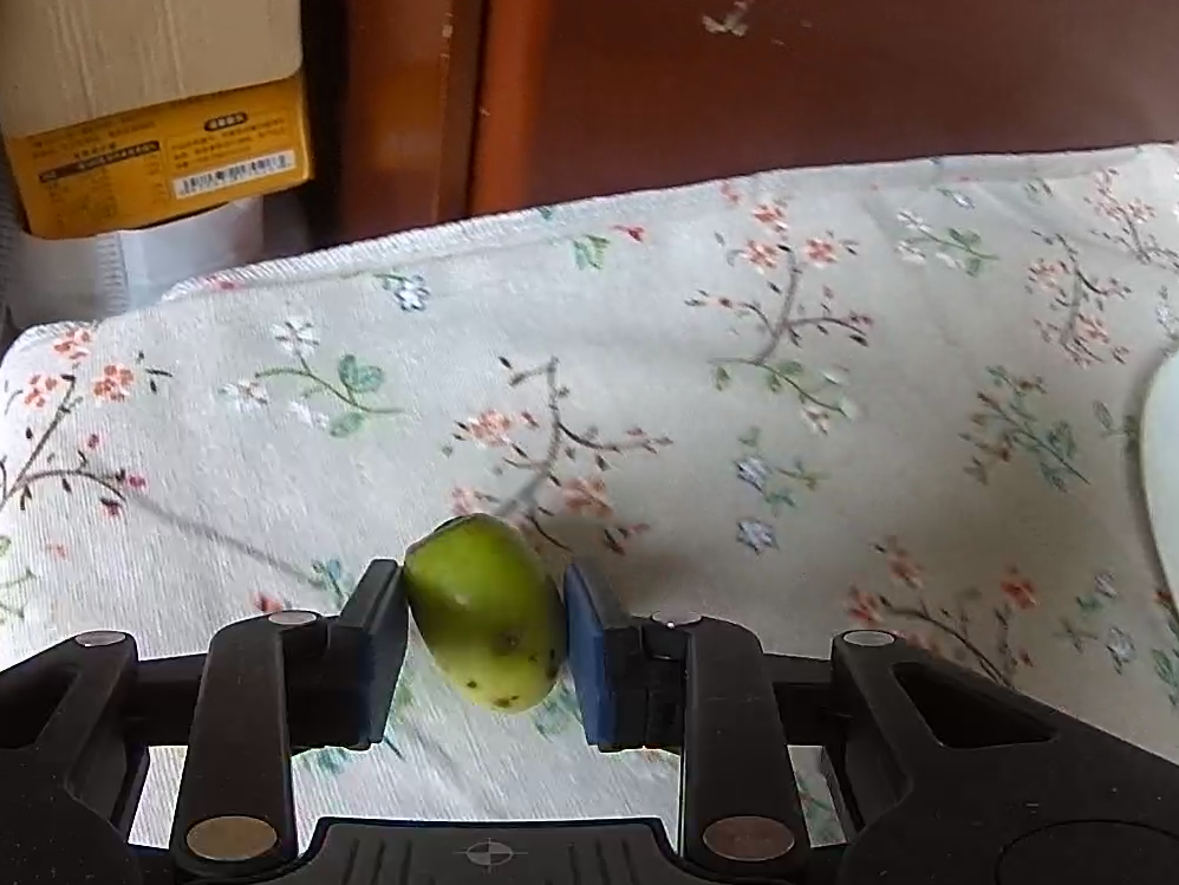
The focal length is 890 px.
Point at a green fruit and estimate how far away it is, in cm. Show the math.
Location: (487, 605)
Opposite edges: (428, 647), (551, 582)
Apparent span = √((551 − 428)² + (647 − 582)²) = 139 px
Physical span ≈ 2.4 cm
Depth = focal length × physical span ÷ apparent span = 890 × 2.4 ÷ 139 = 15.4 cm
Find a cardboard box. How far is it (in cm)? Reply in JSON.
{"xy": [138, 56], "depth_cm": 28.9}
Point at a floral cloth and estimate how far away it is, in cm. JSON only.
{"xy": [808, 408], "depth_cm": 21.9}
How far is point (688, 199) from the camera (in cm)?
25.6
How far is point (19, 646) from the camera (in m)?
0.156
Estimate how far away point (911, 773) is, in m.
0.065
